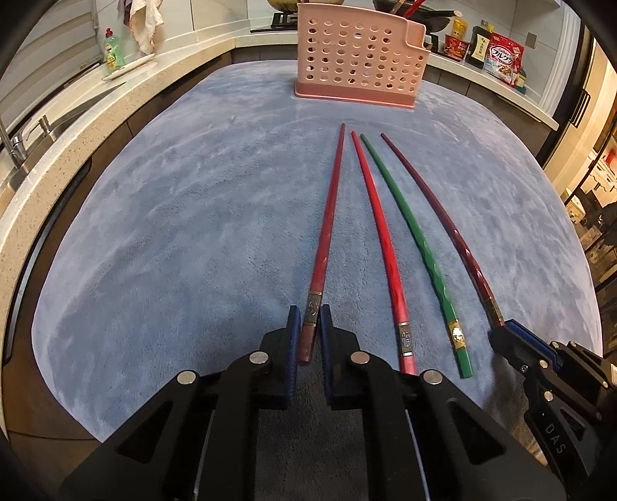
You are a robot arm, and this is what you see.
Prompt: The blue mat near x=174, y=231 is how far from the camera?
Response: 156 mm.

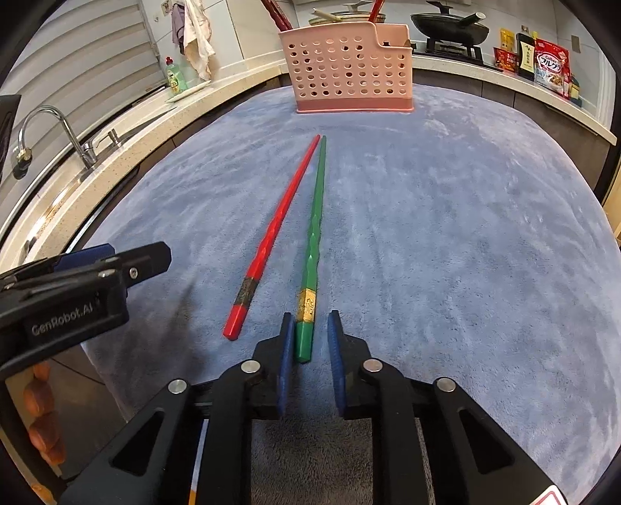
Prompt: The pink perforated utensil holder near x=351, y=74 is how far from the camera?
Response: 263 mm.

